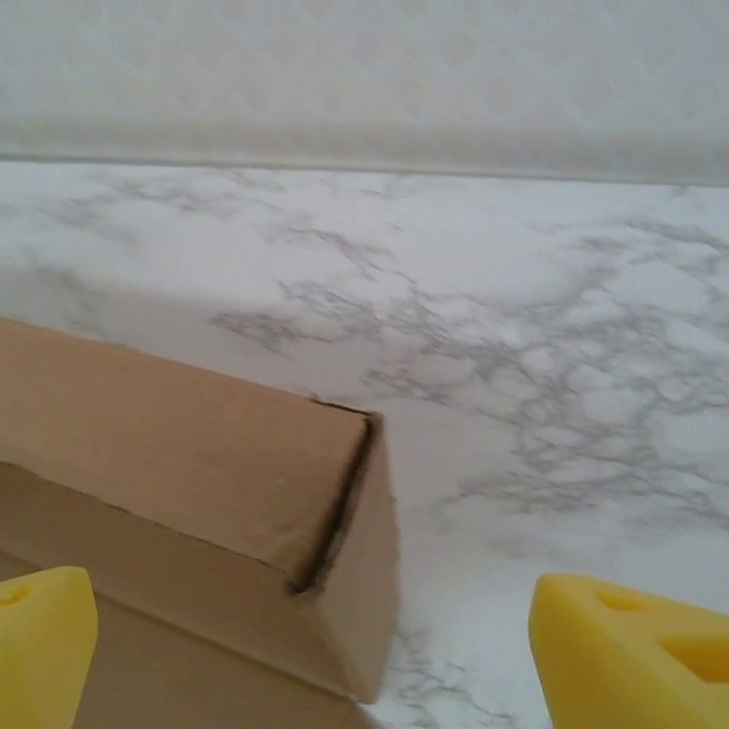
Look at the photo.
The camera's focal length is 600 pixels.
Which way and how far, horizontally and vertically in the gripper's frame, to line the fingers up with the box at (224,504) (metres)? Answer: Left 0.024 metres, then down 0.027 metres.
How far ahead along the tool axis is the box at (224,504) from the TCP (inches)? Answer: About 2.3 inches.
